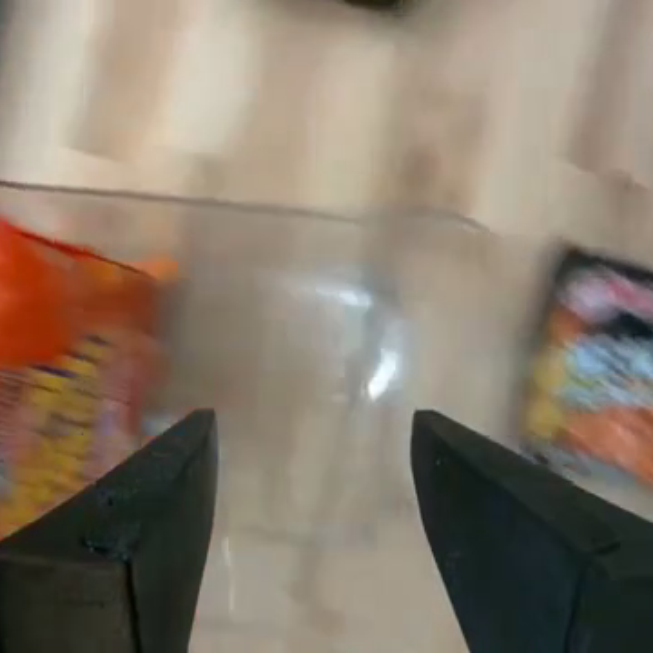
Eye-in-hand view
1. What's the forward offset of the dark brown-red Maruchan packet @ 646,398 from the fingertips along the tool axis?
16.7 cm.
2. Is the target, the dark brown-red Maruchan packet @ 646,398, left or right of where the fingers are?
Right.
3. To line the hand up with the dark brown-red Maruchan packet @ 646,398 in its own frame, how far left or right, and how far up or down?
Right by 18.1 cm, then down by 7.6 cm.
